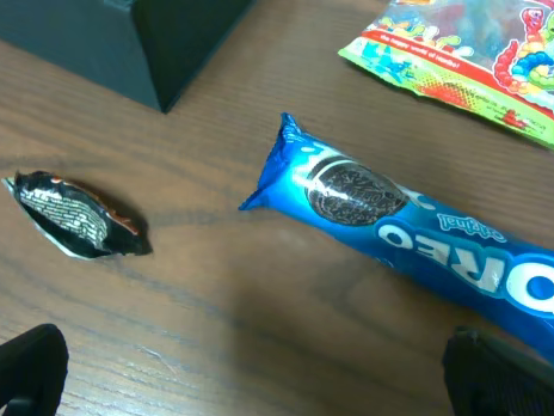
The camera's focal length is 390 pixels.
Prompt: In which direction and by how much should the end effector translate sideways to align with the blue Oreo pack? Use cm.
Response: The lateral offset of the blue Oreo pack from the gripper fingertips is 7.6 cm to the right.

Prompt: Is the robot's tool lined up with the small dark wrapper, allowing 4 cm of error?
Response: No

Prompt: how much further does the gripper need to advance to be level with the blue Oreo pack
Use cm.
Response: The approach-axis offset between the TCP and the blue Oreo pack is 8.2 cm.

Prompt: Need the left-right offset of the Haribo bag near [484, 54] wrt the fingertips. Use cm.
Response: The left/right displacement of the Haribo bag relative to the tool tip is 14.2 cm to the right.

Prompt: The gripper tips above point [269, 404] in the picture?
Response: Yes.

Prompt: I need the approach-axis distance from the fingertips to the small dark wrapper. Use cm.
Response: In the pointing direction, the distance still to close between the jaws and the small dark wrapper is 10.6 cm.

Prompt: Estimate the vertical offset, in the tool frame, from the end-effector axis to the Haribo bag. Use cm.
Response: According to the wrist camera, the Haribo bag sits relative to the claw's center line at 6.2 cm up.

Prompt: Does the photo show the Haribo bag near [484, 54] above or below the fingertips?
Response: The Haribo bag near [484, 54] appears above the fingertips in the photo.

